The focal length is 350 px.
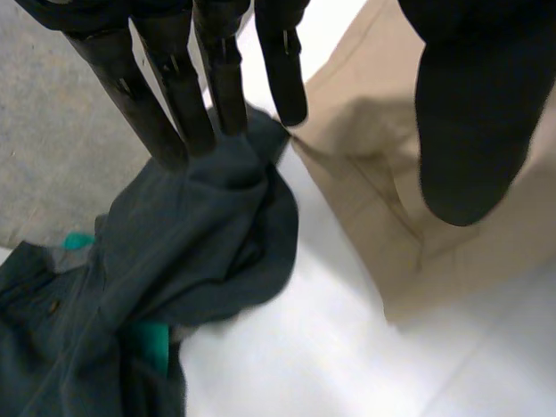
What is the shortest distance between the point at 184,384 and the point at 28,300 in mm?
270

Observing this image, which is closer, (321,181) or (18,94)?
(321,181)

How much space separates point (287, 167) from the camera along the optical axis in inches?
12.22

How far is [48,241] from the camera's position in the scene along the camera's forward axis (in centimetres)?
59.1

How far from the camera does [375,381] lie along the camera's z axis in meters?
0.177

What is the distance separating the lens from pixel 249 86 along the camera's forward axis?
44.9cm

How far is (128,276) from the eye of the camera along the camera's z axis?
23.8 cm

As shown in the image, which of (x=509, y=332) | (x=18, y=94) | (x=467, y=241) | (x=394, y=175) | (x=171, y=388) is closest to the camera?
(x=509, y=332)

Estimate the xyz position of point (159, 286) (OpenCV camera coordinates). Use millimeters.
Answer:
(-82, 54, 241)

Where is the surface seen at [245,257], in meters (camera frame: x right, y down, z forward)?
(-0.024, 0.035, 0.254)

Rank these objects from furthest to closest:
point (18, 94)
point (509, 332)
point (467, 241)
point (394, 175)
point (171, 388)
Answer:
point (18, 94) → point (171, 388) → point (394, 175) → point (467, 241) → point (509, 332)

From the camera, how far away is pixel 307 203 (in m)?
0.272

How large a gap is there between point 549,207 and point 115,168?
1.941ft

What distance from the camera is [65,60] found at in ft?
1.605

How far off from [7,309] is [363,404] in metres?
0.429

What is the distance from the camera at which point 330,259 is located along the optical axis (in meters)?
0.233

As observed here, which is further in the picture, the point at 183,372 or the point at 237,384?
the point at 183,372

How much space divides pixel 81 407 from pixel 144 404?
4.4 cm

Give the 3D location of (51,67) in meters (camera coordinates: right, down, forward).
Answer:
(-0.316, -0.197, 0.485)

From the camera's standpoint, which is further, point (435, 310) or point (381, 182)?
point (381, 182)

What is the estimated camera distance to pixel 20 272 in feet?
1.491

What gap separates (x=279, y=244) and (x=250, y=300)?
46mm

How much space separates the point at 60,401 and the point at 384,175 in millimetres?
253
